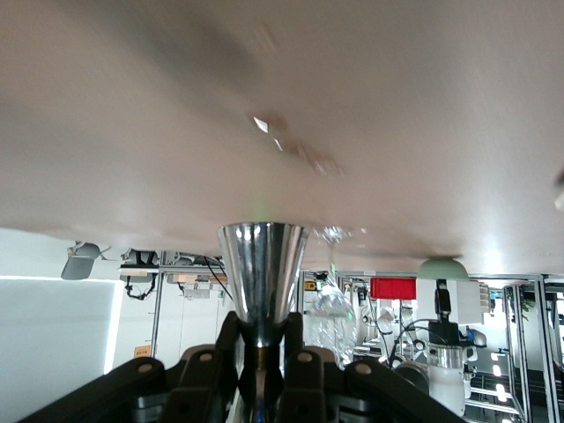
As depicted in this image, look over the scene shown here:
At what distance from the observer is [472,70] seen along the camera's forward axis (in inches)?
5.40

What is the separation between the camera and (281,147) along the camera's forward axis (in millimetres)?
222

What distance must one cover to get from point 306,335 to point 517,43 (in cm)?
49.9

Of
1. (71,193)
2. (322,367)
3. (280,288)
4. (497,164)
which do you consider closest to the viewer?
(322,367)

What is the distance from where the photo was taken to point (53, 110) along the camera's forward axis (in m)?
0.181

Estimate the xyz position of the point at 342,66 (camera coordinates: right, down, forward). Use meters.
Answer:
(0.023, -0.060, 0.138)

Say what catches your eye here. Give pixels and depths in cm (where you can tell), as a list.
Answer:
- wine glass (334, 300)
- shiny metal measuring cup (262, 265): 13.1 cm
- green bowl (441, 267): 89.2 cm

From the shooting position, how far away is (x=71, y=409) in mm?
90

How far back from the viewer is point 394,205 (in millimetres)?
363

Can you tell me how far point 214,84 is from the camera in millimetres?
153

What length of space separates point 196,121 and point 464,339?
860 millimetres

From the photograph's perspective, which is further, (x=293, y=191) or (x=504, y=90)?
(x=293, y=191)

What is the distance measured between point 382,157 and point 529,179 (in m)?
0.130

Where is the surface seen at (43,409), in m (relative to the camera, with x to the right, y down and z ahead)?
(-0.065, 0.052, 0.091)

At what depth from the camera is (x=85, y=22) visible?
0.386ft

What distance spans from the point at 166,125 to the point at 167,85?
44 mm

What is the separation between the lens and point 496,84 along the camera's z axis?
0.145 metres

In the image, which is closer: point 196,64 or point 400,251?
point 196,64
